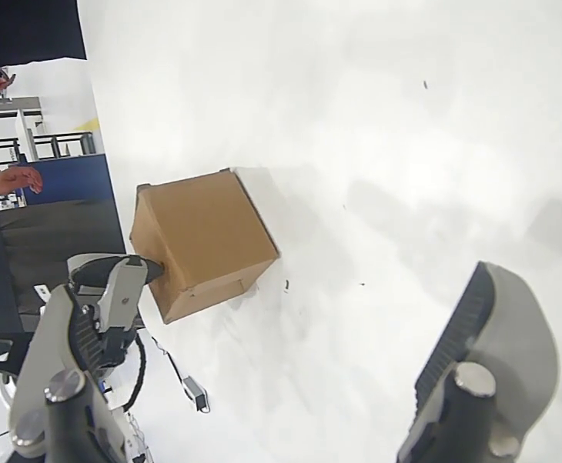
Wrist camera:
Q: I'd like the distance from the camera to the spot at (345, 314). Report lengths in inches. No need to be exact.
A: 9 inches.
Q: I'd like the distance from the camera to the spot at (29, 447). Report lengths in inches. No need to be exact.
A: 3 inches.
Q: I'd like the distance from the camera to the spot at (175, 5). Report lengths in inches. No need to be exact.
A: 13 inches.
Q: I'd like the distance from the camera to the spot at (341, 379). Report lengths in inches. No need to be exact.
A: 10 inches.
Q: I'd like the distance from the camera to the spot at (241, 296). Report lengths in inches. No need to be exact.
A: 13 inches.
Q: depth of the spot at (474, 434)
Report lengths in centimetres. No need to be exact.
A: 7 centimetres.
